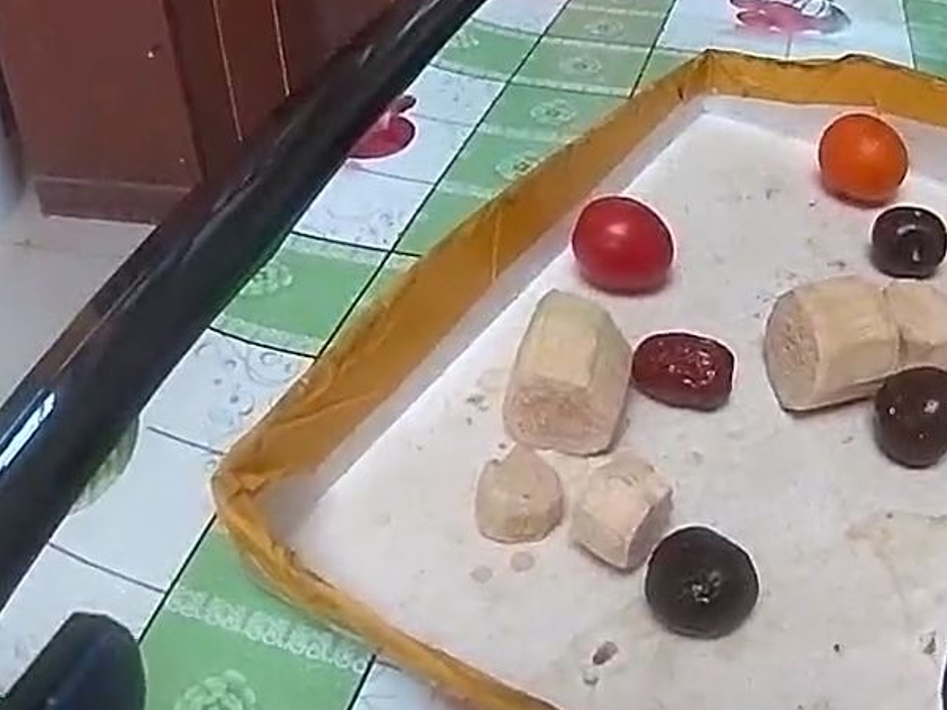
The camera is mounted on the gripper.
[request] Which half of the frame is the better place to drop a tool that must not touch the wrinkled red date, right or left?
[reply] left
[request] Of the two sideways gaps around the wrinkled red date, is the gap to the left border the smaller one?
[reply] no
